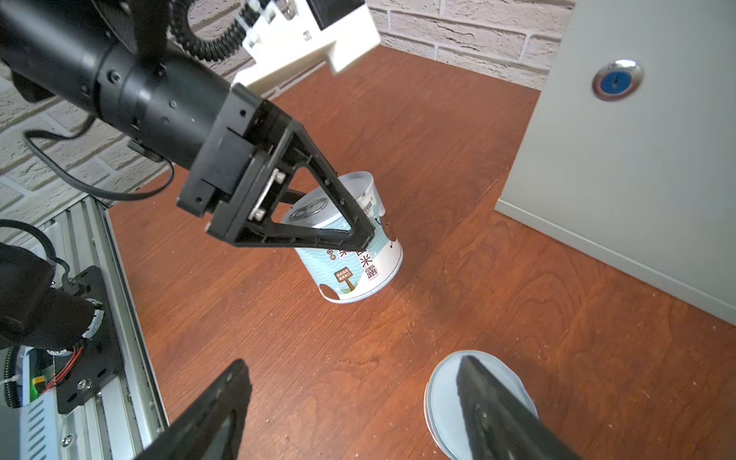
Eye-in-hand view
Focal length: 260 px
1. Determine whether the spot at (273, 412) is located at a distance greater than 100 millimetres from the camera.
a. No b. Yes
b
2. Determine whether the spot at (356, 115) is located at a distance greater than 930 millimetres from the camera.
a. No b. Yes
a
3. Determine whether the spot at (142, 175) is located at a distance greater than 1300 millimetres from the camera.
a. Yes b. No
b
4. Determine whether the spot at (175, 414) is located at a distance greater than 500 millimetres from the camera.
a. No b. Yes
a
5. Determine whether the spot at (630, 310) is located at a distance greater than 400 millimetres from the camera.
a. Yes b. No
b
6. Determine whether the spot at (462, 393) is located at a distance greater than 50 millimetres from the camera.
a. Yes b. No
a
